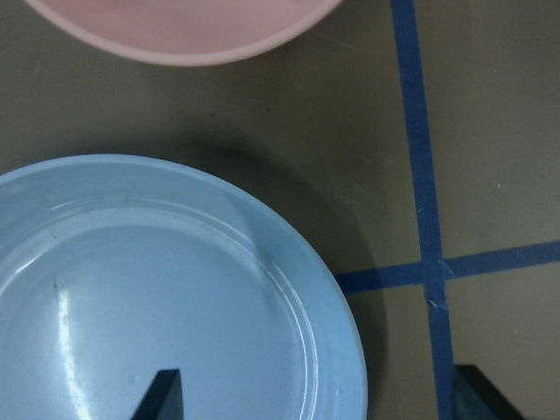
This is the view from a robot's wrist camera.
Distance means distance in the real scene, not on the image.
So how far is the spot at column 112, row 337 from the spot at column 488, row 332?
about 17.1 centimetres
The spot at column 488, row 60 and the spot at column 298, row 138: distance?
about 8.9 centimetres
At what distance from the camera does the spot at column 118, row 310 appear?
about 19.3 centimetres
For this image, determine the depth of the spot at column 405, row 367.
about 20.4 centimetres
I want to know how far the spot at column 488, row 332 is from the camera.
about 20.4 centimetres
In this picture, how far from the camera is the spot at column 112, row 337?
about 19.4 centimetres
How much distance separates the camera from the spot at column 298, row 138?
about 19.2 centimetres
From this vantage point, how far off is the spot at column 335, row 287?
about 17.6 centimetres
